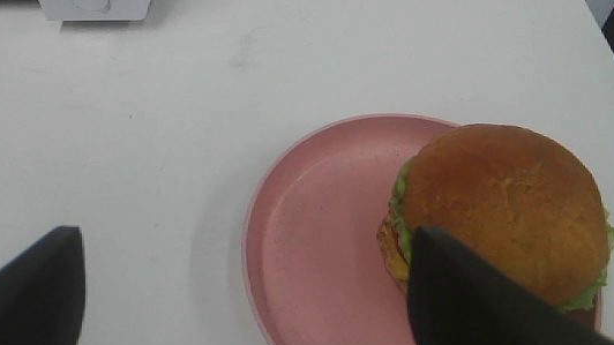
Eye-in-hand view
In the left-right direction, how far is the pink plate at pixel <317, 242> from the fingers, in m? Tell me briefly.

Best guess: 0.051 metres right.

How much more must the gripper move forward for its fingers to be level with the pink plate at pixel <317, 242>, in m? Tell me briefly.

Approximately 0.222 metres.

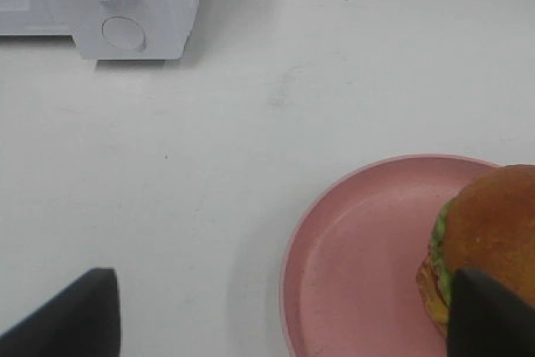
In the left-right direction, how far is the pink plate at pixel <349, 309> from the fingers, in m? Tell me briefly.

Best guess: 0.045 metres right.

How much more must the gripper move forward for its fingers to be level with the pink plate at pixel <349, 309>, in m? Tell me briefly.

Approximately 0.208 metres.

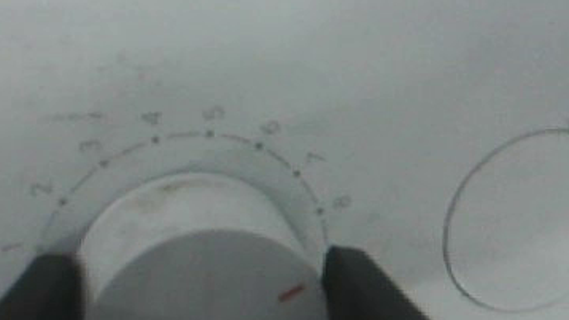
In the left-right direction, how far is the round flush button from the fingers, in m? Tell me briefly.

Best guess: 0.060 metres right.

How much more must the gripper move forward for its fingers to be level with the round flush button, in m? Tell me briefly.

Approximately 0.020 metres.

